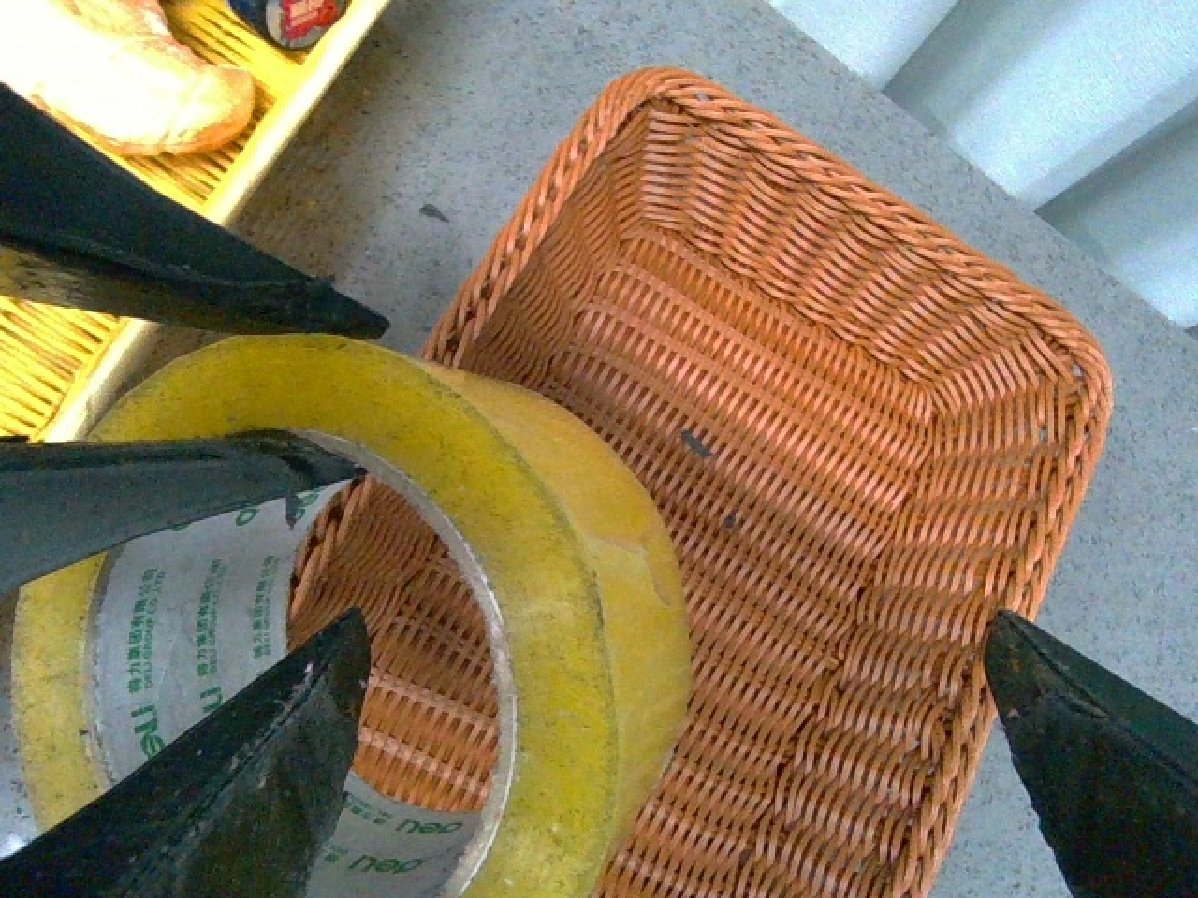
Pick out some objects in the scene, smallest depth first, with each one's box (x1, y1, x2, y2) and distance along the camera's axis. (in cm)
1. yellow plastic basket: [0, 0, 389, 440]; 27.9 cm
2. brown woven basket: [313, 69, 1112, 898]; 33.8 cm

